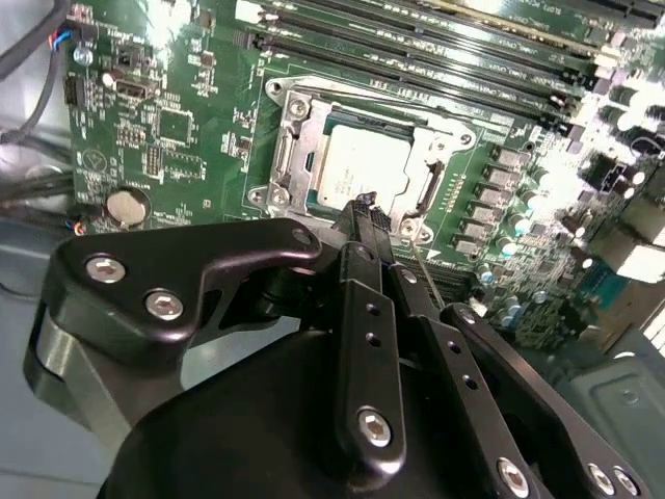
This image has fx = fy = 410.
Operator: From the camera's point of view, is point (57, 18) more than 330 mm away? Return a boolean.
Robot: False
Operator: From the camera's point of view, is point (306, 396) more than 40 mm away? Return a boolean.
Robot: True
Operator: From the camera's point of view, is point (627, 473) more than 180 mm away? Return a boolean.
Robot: False
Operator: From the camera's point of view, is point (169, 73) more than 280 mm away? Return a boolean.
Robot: False
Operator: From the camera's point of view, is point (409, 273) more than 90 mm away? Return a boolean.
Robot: True
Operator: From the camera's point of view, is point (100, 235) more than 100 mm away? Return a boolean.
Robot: False
